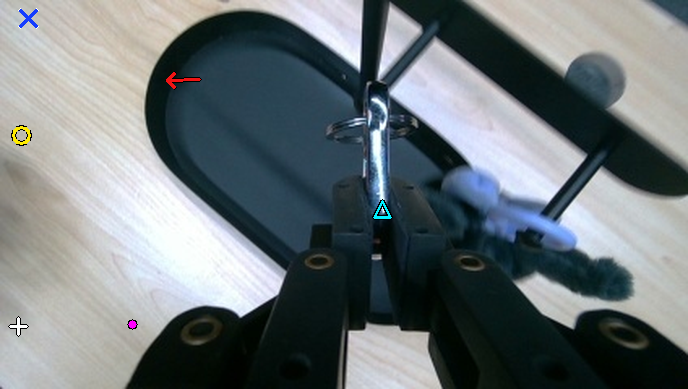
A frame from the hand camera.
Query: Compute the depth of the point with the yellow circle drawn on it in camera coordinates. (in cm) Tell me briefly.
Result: Depth: 31cm.
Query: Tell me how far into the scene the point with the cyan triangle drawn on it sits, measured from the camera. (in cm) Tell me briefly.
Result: I'd say 10cm.
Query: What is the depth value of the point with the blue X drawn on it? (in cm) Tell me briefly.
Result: I'd say 32cm.
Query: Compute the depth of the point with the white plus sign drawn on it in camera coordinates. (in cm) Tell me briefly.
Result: Roughly 29cm from the viewpoint.
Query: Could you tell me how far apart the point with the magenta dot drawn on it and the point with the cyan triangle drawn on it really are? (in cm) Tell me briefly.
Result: ~29cm
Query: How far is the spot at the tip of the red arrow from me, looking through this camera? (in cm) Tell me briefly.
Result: That's 30cm.
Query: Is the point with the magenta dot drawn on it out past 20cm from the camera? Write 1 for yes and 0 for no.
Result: 1
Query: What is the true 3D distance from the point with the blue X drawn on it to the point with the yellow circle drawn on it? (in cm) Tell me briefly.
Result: The distance is about 11cm.
